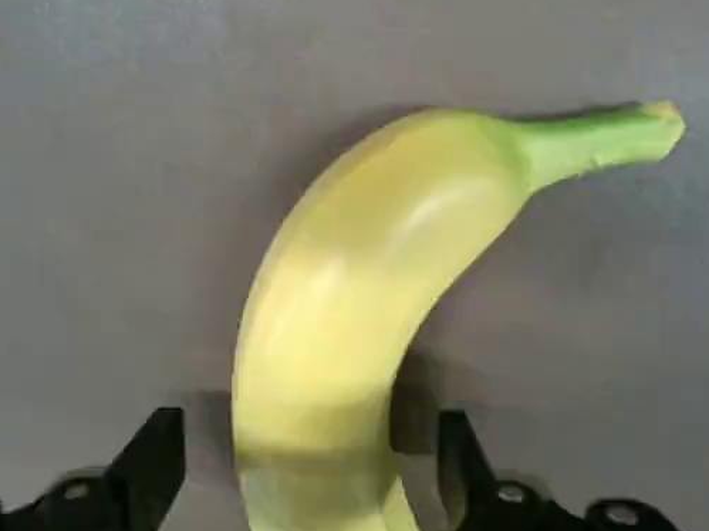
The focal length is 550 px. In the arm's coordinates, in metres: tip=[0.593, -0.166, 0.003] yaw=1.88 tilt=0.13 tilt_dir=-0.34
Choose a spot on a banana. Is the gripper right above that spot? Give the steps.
Banana: at (354, 270)
Spot straight below the gripper: (312, 427)
Error right in the image ≈ 0.014 m
Error up in the image ≈ 0.054 m
Image right, in the arm's axes = (cos(yaw), sin(yaw)) = (cos(1.88), sin(1.88)) = (-0.304, 0.953)
Image up, in the arm's axes = (-sin(yaw), cos(yaw)) = (-0.953, -0.304)
Move = error right × image right + error up × image up = 0.014 × (-0.304, 0.953) + 0.054 × (-0.953, -0.304) = (-0.056, -0.003) m
New position = tip + move = (0.593, -0.166) + (-0.056, -0.003) = (0.537, -0.169) m
Distance to move = √((-0.056)² + (-0.003)²) = 0.056 m
Lined up (within 0.02 m)? 0.056 ≥ 0.02, so no
